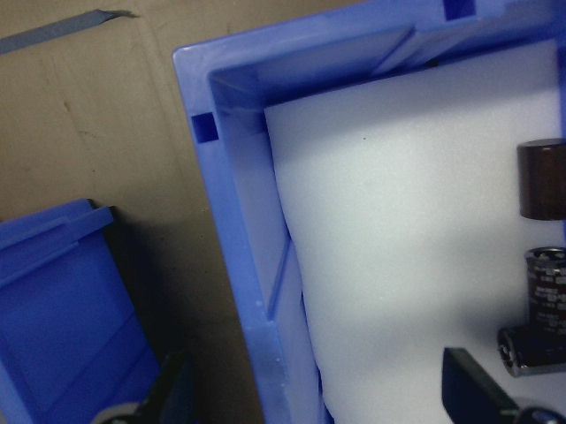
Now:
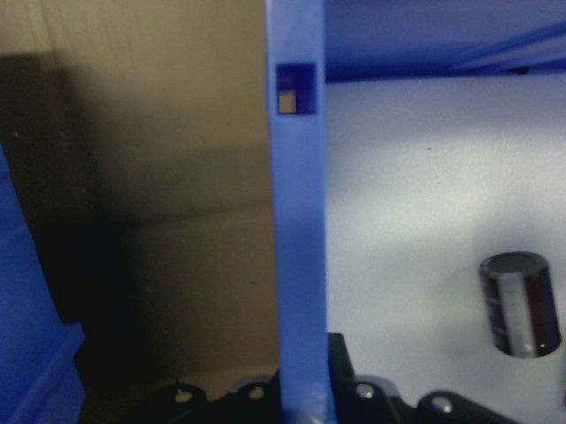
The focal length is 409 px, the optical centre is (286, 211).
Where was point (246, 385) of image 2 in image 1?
on the gripper
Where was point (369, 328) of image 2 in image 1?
out of view
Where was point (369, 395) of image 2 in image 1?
on the gripper
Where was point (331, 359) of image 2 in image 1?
on the gripper
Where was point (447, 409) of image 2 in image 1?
on the gripper
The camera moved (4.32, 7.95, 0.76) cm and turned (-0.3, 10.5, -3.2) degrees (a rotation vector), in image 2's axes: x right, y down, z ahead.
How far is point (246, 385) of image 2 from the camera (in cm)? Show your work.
In image 1: it moves with the camera, so can't triangulate
Depth by eye: about 11.7 cm
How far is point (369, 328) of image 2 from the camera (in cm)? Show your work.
In image 1: out of view, so can't triangulate
Depth by eye: about 22.6 cm
